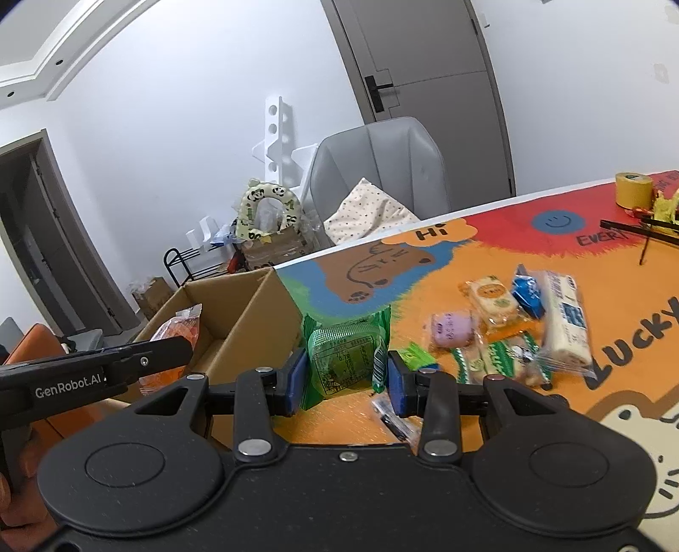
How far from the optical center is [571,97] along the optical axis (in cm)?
88.4

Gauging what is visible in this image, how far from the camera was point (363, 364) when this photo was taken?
13.6 cm

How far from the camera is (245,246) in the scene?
6.041 feet

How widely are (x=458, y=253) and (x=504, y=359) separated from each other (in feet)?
0.778

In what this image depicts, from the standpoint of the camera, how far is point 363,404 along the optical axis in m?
0.281

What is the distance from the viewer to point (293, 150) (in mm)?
1728

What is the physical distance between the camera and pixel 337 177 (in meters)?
1.089

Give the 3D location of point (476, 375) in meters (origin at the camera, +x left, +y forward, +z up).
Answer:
(-0.106, 0.241, -0.079)

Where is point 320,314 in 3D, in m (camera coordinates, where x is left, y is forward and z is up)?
(0.039, 0.432, -0.045)

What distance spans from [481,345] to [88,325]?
3.579 m

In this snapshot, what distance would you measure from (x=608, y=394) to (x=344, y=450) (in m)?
0.262

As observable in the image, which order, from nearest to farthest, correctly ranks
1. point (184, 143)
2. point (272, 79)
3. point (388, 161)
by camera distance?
point (388, 161)
point (272, 79)
point (184, 143)

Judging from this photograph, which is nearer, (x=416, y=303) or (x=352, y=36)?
(x=416, y=303)

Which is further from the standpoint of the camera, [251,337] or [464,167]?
[464,167]

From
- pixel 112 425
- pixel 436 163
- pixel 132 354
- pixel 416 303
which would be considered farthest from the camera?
pixel 436 163

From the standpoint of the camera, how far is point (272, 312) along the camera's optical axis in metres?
0.324

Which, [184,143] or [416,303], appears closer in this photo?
[416,303]

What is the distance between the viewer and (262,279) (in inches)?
14.20

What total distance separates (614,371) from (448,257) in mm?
291

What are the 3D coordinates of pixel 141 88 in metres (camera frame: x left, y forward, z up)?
(1.469, 1.583, 1.362)

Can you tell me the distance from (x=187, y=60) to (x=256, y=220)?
123.9 centimetres

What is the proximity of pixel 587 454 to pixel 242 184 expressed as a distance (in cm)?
217.8

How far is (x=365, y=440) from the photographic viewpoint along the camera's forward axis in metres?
0.247
